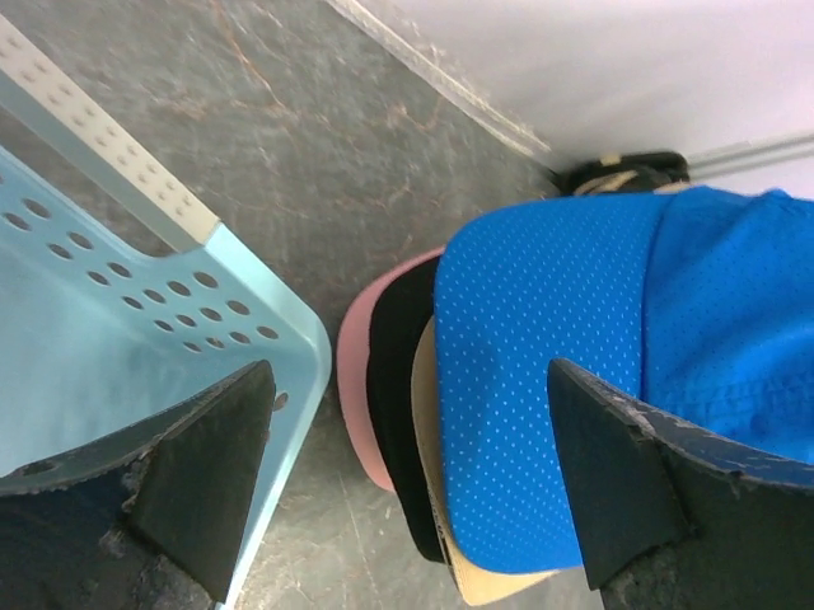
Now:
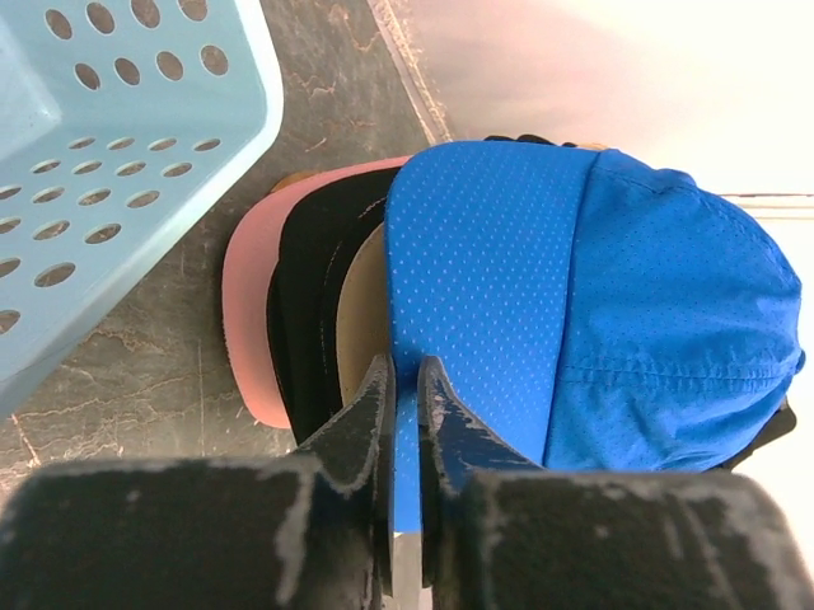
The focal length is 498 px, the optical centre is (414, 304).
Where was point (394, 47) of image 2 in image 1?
[461, 99]
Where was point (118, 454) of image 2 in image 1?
[297, 589]
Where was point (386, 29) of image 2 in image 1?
[447, 90]
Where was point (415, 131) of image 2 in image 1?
[505, 161]
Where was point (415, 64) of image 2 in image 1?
[487, 105]
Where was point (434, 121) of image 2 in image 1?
[524, 139]
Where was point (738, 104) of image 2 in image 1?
out of view
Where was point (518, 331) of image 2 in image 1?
hidden
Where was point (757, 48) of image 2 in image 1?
out of view
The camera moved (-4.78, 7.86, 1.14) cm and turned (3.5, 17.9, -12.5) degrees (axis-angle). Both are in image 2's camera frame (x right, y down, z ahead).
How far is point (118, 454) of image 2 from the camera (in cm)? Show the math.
Same point in image 1: (297, 589)
Lens distortion: small
Corrected for the turn = (297, 589) rotated by (-3.5, -17.9, 12.5) degrees = (25, 624)
Parallax in y = 624 - 454 = 170 px
Pixels from centre = 624 - 304 = 320 px
Depth = (focal length × move down - pixels from centre × move ahead) / parallax = (498 × 7.86 - 320 × 1.14) / 170 = (3914.28 - 364.8) / 170 = 3549.48 / 170 = 20.9 cm
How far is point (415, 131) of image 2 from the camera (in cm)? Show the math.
Same point in image 1: (505, 161)
Lens distortion: small
Corrected for the turn = (505, 161) rotated by (-3.5, -17.9, 12.5) degrees = (374, 201)
Parallax in y = 201 - 131 = 70 px
Pixels from centre = 201 - 304 = -103 px
Depth = (focal length × move down - pixels from centre × move ahead) / parallax = (498 × 7.86 - (-103) × 1.14) / 70 = (3914.28 - (-117.42)) / 70 = 4031.7 / 70 = 57.6 cm
